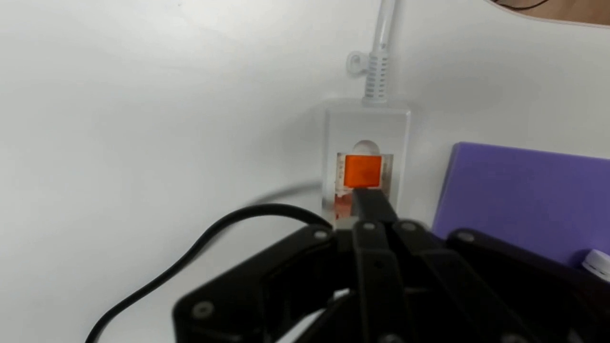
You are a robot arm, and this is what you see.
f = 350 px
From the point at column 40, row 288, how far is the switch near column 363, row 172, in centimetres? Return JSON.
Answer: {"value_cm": 28.7}
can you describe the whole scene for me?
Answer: a white power strip with an orange switch lies on a white surface, with a white cord coming out of one end. a black gripper reaches in from the bottom, partly covering the strip, and a black cable curves off to the left. on the right there's a flat purple object with something small and white at the edge of the photo.
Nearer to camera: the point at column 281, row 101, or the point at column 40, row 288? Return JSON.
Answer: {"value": "point at column 281, row 101"}
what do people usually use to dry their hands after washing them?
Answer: a towel
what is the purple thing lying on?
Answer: a white surface
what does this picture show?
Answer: a black gripper reaching over a white power strip with an orange switch on a white surface.
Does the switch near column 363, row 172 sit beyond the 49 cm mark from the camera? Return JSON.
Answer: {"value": false}
